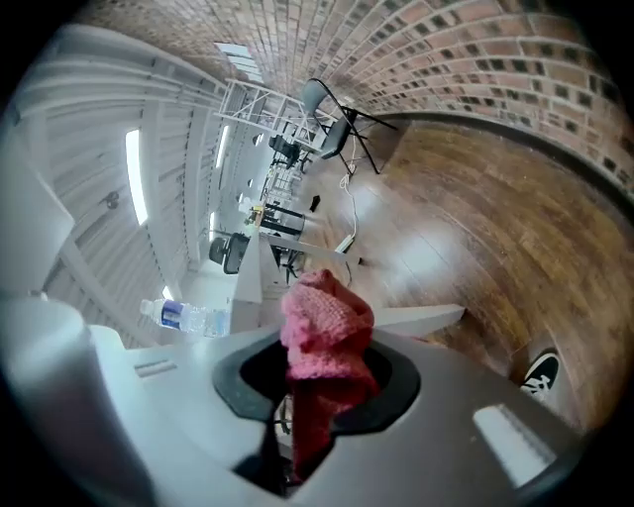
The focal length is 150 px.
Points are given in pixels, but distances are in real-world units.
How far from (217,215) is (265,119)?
3.68m

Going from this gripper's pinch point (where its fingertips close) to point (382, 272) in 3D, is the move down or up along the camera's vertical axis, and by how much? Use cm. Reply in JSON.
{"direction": "down", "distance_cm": 9.1}

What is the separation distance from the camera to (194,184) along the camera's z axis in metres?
3.08

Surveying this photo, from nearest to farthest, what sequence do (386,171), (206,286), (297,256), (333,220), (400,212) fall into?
(400,212) < (386,171) < (333,220) < (297,256) < (206,286)

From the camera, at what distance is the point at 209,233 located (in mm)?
4393

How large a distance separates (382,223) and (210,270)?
522.1cm

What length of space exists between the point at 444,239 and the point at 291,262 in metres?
2.04

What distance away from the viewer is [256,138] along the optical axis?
145.33 inches

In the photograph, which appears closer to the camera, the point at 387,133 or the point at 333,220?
the point at 387,133

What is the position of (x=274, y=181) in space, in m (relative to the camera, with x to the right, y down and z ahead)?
(-1.276, -1.923, 3.924)

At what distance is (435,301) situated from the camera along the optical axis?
0.56 meters

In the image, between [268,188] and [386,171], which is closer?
[386,171]

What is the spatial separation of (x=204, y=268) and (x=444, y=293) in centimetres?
568.3

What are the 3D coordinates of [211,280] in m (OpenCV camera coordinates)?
(-3.407, 0.982, 4.043)

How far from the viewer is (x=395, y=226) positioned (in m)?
0.87

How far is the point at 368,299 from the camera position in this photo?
931 millimetres

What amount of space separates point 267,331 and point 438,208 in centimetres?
87.9

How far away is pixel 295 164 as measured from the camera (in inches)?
150.19

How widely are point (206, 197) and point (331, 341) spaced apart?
5551 millimetres

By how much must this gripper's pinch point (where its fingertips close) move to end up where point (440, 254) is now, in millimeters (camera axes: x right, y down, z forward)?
(571, -27, 484)

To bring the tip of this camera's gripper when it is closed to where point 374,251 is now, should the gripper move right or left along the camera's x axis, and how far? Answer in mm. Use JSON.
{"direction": "right", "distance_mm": 381}

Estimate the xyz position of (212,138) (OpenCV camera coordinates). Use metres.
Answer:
(-2.816, -2.923, 2.859)

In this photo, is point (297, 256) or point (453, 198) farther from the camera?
point (297, 256)

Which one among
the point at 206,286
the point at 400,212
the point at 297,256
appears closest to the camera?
the point at 400,212

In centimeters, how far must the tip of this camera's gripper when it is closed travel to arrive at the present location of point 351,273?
108.2

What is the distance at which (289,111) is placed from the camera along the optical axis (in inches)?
87.59

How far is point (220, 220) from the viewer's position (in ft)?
14.76
